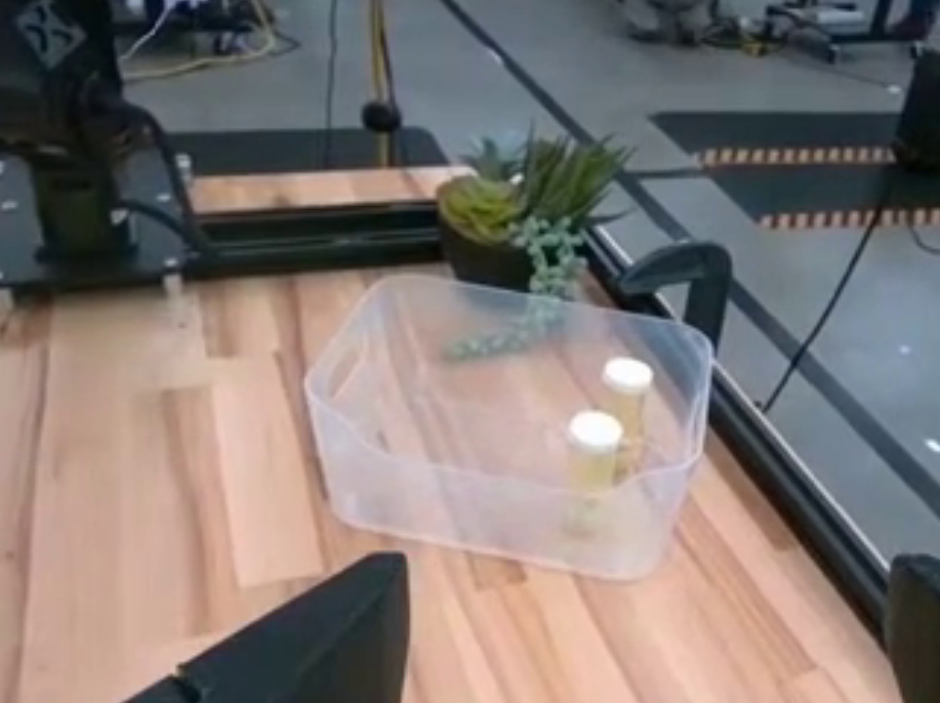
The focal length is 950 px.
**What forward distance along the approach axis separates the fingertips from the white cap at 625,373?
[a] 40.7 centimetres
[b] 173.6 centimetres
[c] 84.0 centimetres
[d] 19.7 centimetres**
[a]

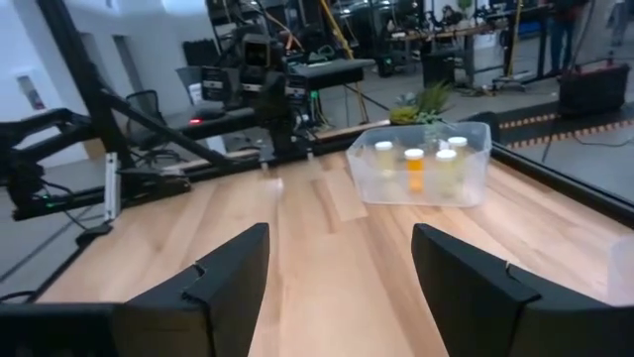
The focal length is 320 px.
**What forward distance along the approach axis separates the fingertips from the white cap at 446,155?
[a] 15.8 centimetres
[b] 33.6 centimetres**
[b]

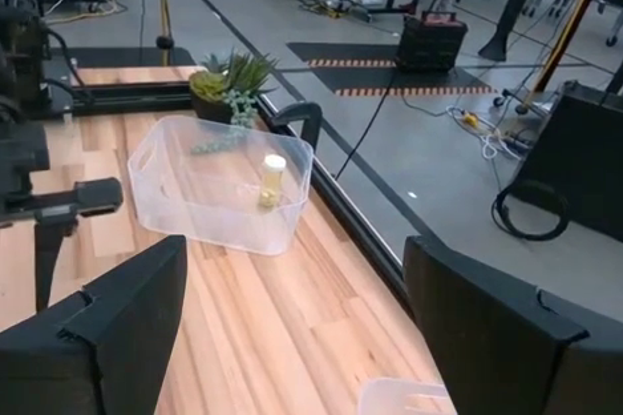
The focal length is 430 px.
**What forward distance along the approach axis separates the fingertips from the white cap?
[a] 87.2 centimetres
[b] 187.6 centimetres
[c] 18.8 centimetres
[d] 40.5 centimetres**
[d]

